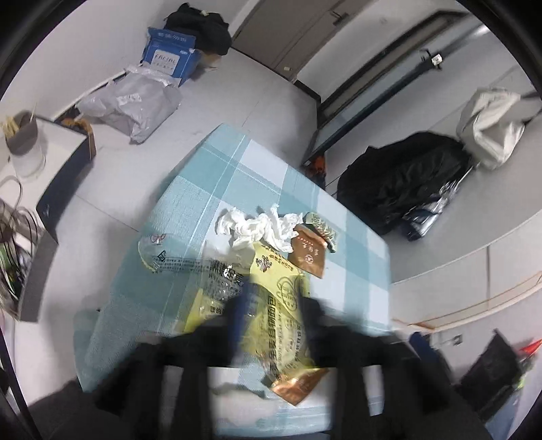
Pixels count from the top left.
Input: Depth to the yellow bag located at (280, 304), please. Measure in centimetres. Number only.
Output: 18.4
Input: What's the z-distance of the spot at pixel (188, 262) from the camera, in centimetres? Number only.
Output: 18.6
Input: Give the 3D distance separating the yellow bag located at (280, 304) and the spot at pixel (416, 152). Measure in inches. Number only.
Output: 23.2
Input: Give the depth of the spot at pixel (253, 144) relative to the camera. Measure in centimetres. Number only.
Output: 30.8
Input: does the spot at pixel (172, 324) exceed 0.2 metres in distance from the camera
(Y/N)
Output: N.
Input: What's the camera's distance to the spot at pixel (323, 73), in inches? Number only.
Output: 67.8
